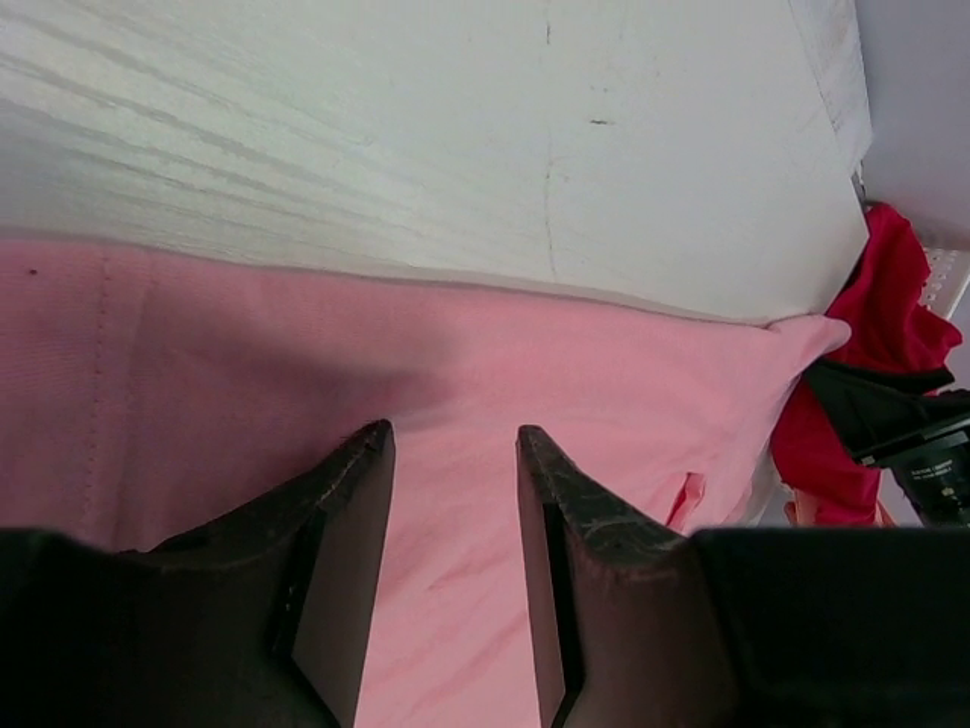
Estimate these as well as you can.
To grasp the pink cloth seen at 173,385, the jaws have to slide left.
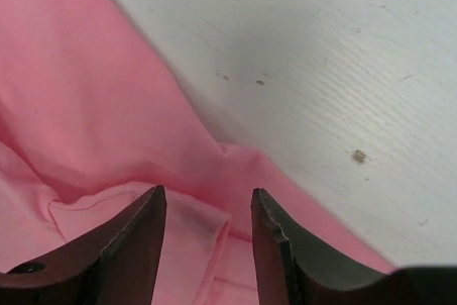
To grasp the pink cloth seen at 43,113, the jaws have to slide left.
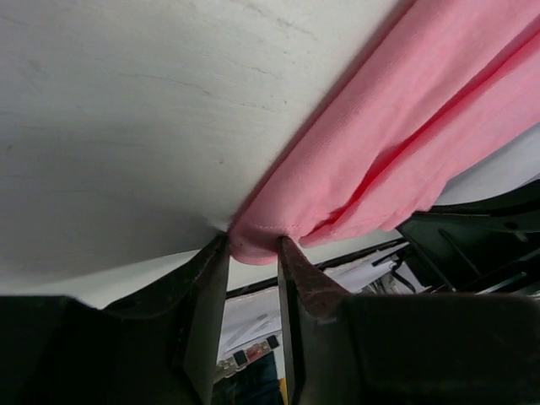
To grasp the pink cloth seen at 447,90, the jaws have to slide right.
